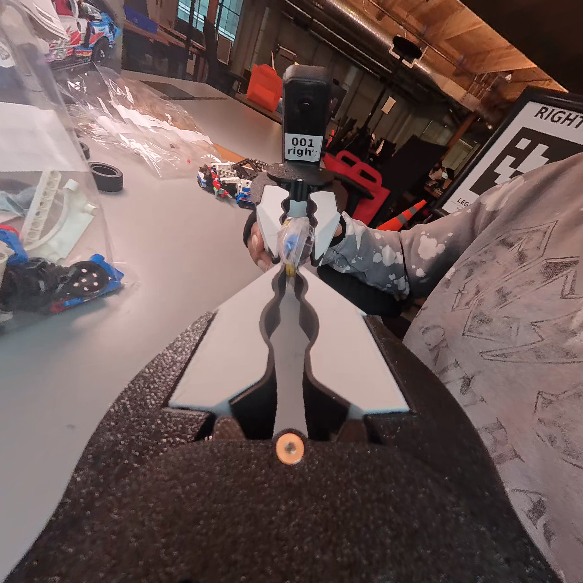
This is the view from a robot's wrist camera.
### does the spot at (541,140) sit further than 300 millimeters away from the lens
Yes

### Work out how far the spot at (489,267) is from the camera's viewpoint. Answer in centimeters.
27.8

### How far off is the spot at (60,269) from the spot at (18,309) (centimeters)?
3.7

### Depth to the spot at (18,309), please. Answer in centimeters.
17.1

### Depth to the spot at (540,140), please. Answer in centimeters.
53.0

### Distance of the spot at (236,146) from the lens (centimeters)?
73.5

